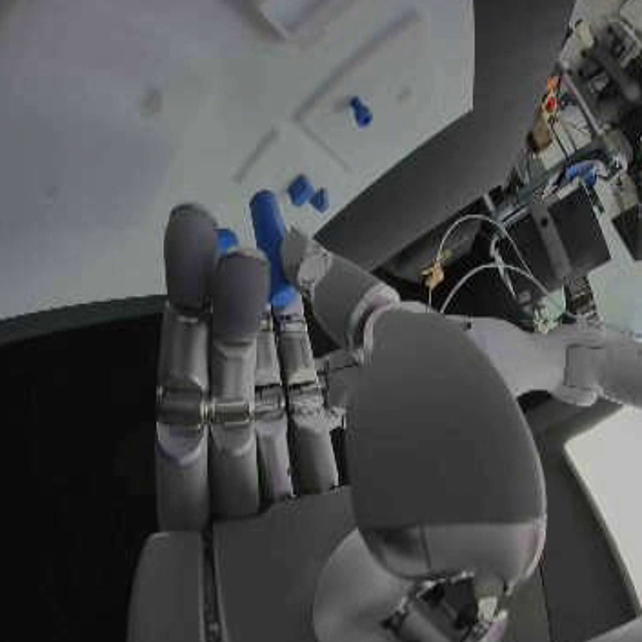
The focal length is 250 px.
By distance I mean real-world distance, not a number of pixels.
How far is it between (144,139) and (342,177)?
20.1 cm

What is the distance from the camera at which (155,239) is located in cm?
19.3

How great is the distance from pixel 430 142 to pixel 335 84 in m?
0.183

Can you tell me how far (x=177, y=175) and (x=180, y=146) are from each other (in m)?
0.022

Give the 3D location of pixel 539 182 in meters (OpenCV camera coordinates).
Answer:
(0.918, -0.504, 0.736)

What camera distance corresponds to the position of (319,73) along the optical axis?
5.56 inches

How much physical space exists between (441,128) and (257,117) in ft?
0.729

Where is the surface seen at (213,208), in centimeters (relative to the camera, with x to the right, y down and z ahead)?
(-9.8, -8.3, 20.6)

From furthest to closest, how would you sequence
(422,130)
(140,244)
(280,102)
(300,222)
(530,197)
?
(530,197) → (300,222) → (422,130) → (140,244) → (280,102)

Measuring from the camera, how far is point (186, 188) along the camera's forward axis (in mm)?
170

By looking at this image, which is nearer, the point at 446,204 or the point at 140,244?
the point at 140,244

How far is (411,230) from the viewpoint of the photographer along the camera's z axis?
21.75 inches

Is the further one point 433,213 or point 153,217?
point 433,213

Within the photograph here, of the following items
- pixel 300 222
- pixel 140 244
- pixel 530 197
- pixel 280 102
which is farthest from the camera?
pixel 530 197

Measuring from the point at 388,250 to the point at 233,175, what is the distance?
1.622 feet

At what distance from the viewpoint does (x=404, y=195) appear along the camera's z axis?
0.384 meters

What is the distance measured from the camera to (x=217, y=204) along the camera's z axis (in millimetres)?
205

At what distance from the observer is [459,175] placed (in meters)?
0.386

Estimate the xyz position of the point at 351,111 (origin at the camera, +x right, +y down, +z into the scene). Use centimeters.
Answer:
(2.4, -14.4, 18.2)

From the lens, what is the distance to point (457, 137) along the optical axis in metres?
0.278

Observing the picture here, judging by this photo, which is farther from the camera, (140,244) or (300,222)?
(300,222)

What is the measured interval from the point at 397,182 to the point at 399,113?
138mm

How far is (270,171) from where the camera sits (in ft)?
0.672
